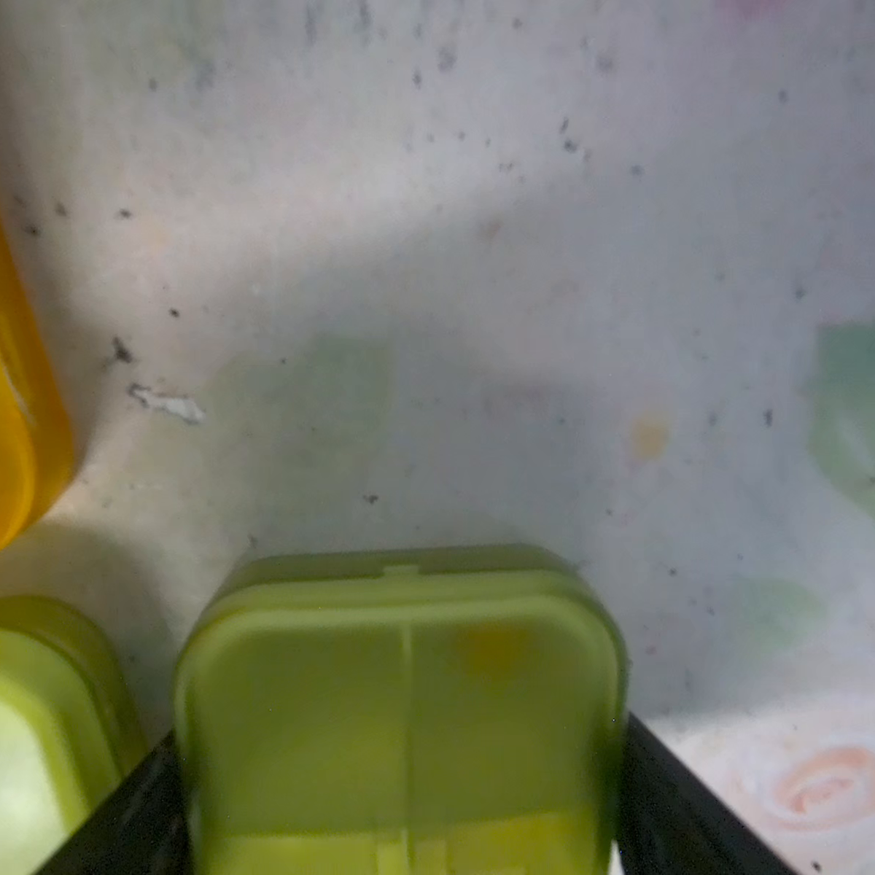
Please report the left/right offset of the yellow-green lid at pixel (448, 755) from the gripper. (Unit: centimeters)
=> Right 0.8 cm.
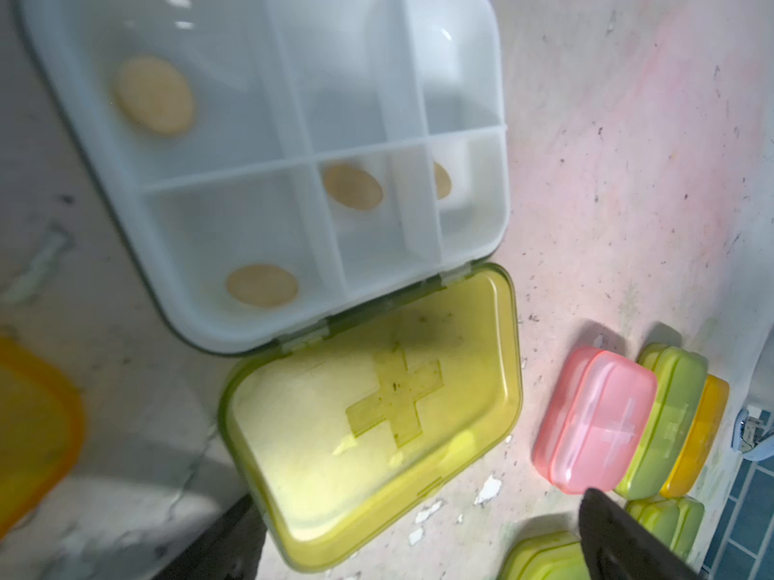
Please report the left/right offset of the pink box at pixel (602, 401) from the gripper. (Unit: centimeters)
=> Right 8.8 cm.
